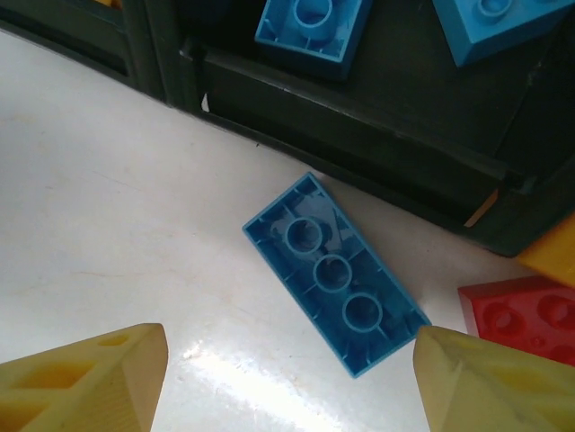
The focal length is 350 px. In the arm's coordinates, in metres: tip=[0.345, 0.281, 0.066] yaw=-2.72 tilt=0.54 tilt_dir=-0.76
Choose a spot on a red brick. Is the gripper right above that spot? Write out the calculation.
Red brick: pixel (526, 315)
Going straight down, the gripper lands at: (307, 317)
Gap right in the picture ~ 0.068 m
Gap up in the picture ~ 0.003 m
Picture right, in the arm's axes = (cos(yaw), sin(yaw)) = (cos(-2.72), sin(-2.72)) = (-0.912, -0.409)
Picture up, in the arm's axes = (-sin(yaw), cos(yaw)) = (0.409, -0.912)
Move = gap right * picture right + gap up * picture up = 0.068 * (-0.912, -0.409) + 0.003 * (0.409, -0.912) = (-0.061, -0.031) m
Goal = tip + move = (0.345, 0.281) + (-0.061, -0.031) = (0.284, 0.250) m
Length of the move = sqrt((-0.061)**2 + (-0.031)**2) = 0.068 m
Lined up (within 0.02 m)? 0.068 >= 0.02, so no
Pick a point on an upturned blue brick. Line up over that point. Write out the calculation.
Upturned blue brick: pixel (337, 274)
Going straight down, the gripper lands at: (307, 317)
Gap right in the picture ~ 0.010 m
Gap up in the picture ~ 0.014 m
Picture right, in the arm's axes = (cos(yaw), sin(yaw)) = (cos(-2.72), sin(-2.72)) = (-0.912, -0.409)
Picture up, in the arm's axes = (-sin(yaw), cos(yaw)) = (0.409, -0.912)
Move = gap right * picture right + gap up * picture up = 0.010 * (-0.912, -0.409) + 0.014 * (0.409, -0.912) = (-0.003, -0.017) m
Goal = tip + move = (0.345, 0.281) + (-0.003, -0.017) = (0.342, 0.264) m
Length of the move = sqrt((-0.003)**2 + (-0.017)**2) = 0.017 m
Already lined up (within 0.02 m)? 0.017 < 0.02, so yes
